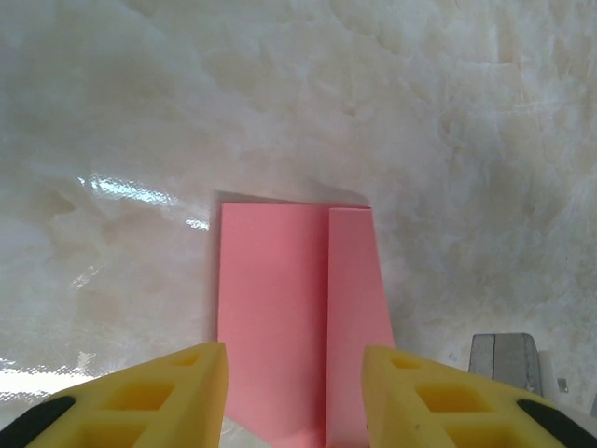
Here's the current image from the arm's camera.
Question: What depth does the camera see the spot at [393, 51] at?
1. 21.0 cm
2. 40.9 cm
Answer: 1

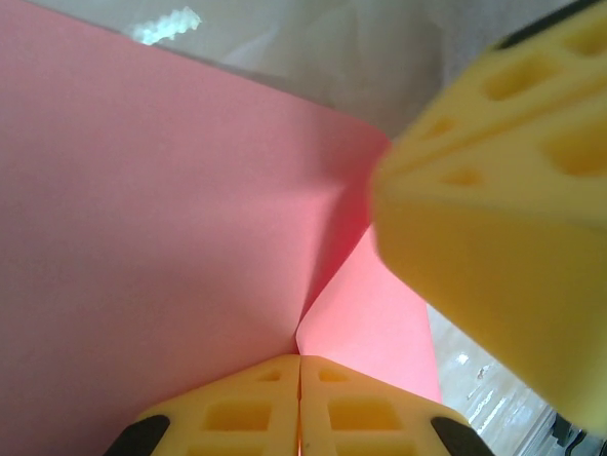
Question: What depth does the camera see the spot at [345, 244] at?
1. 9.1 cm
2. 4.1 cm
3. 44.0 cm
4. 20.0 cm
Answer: 1

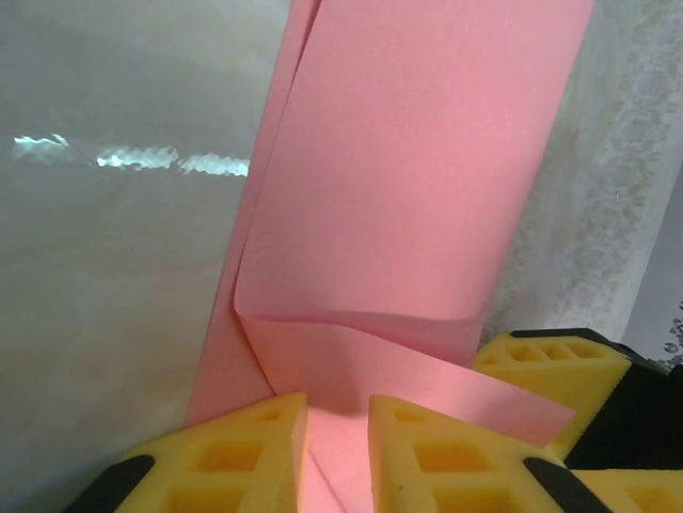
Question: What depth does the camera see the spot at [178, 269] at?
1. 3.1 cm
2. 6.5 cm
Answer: 2

